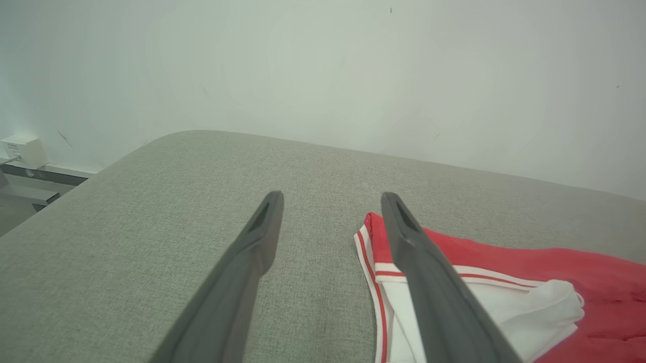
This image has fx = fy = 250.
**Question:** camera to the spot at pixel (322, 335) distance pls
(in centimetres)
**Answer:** ~17.6 cm

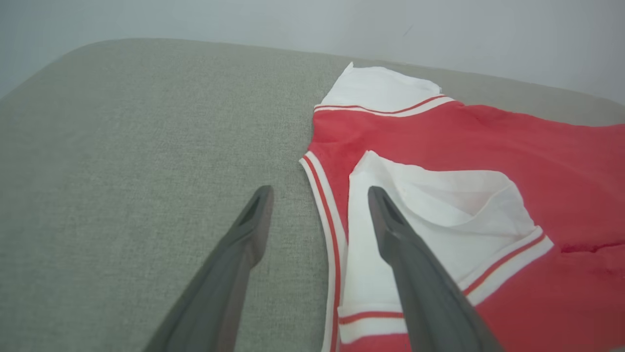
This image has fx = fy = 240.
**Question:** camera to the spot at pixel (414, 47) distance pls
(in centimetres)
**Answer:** ~53.1 cm

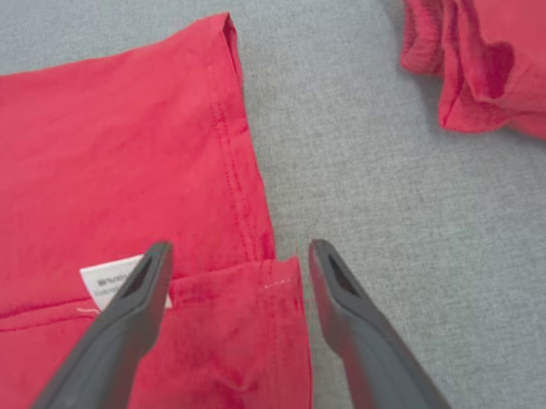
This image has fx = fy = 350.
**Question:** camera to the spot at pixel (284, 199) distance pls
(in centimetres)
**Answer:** ~17.5 cm

